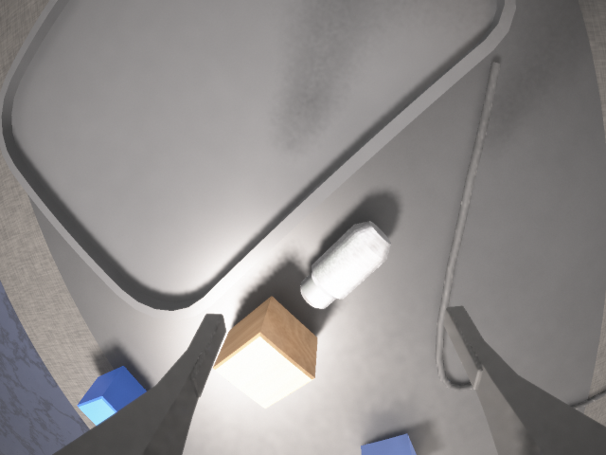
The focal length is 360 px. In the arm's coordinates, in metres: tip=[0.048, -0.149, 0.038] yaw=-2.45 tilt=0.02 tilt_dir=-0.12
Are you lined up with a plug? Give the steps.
Plug: pixel (346, 264)
Where the gripper would land: (334, 264)
Gap right in the image ~ 0.006 m
Gap up in the image ~ 0.001 m
Image right, in the arm's axes = (cos(yaw), sin(yaw)) = (cos(-2.45), sin(-2.45)) = (-0.770, -0.638)
Image up, in the arm's axes = (-sin(yaw), cos(yaw)) = (0.638, -0.770)
Move = gap right * image right + gap up * image up = 0.006 * (-0.770, -0.638) + 0.001 * (0.638, -0.770) = (-0.004, -0.005) m
New position = tip + move = (0.048, -0.149) + (-0.004, -0.005) = (0.044, -0.154) m
Distance to move = sqrt((-0.004)**2 + (-0.005)**2) = 0.006 m
Lined up (within 0.02 m)? 0.006 < 0.02, so yes
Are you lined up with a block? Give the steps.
Block: pixel (268, 354)
Where the gripper would land: (334, 264)
Gap right in the image ~ -0.034 m
Gap up in the image ~ -0.041 m
Image right, in the arm's axes = (cos(yaw), sin(yaw)) = (cos(-2.45), sin(-2.45)) = (-0.770, -0.638)
Image up, in the arm's axes = (-sin(yaw), cos(yaw)) = (0.638, -0.770)
Move = gap right * image right + gap up * image up = -0.034 * (-0.770, -0.638) + (-0.041) * (0.638, -0.770) = (0.000, 0.053) m
New position = tip + move = (0.048, -0.149) + (0.000, 0.053) = (0.048, -0.096) m
Distance to move = sqrt(0.000**2 + 0.053**2) = 0.053 m
Lined up (within 0.02 m)? 0.053 >= 0.02, so no
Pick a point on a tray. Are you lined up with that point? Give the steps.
Tray: pixel (216, 122)
Where the gripper would land: (334, 264)
Gap right in the image ~ -0.057 m
Gap up in the image ~ 0.068 m
Image right, in the arm's axes = (cos(yaw), sin(yaw)) = (cos(-2.45), sin(-2.45)) = (-0.770, -0.638)
Image up, in the arm's axes = (-sin(yaw), cos(yaw)) = (0.638, -0.770)
Move = gap right * image right + gap up * image up = -0.057 * (-0.770, -0.638) + 0.068 * (0.638, -0.770) = (0.087, -0.016) m
New position = tip + move = (0.048, -0.149) + (0.087, -0.016) = (0.135, -0.165) m
Distance to move = sqrt(0.087**2 + (-0.016)**2) = 0.088 m
Lined up (within 0.02 m)? 0.088 >= 0.02, so no
